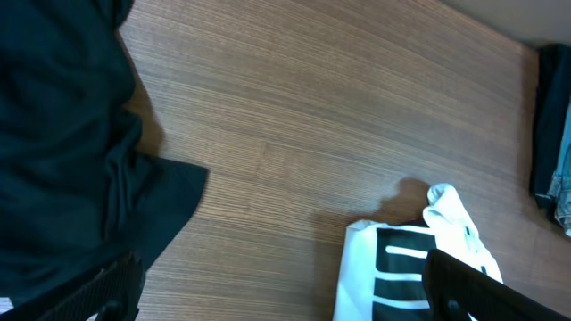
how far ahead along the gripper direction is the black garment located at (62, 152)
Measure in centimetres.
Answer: 14.7 cm
